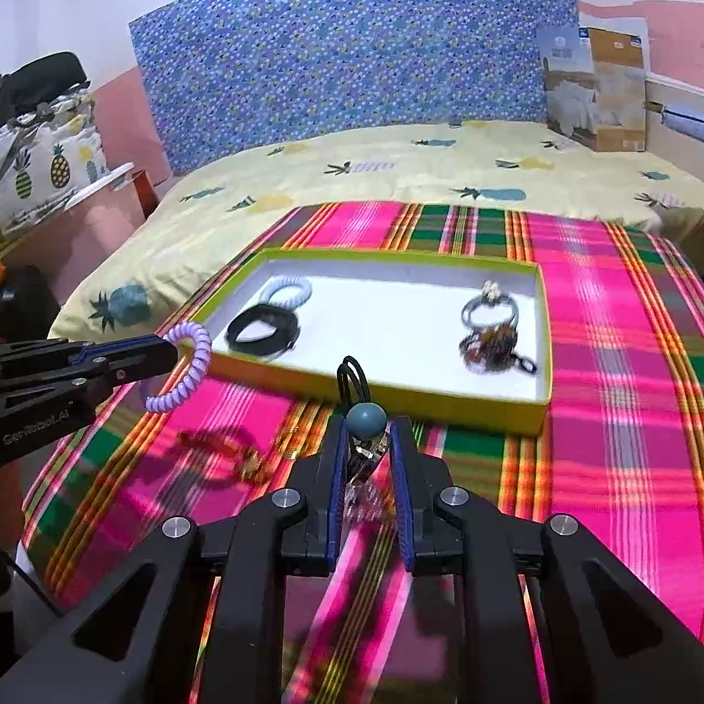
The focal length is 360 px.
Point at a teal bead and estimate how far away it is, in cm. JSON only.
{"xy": [366, 421], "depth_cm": 10.9}
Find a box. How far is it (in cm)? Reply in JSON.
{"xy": [592, 69], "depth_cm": 80.9}
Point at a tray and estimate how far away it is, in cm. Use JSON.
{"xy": [388, 311], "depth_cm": 30.6}
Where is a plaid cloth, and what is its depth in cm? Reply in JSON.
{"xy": [653, 442], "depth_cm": 17.3}
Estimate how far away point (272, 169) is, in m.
1.073
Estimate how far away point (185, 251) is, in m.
0.649
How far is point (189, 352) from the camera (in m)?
0.273
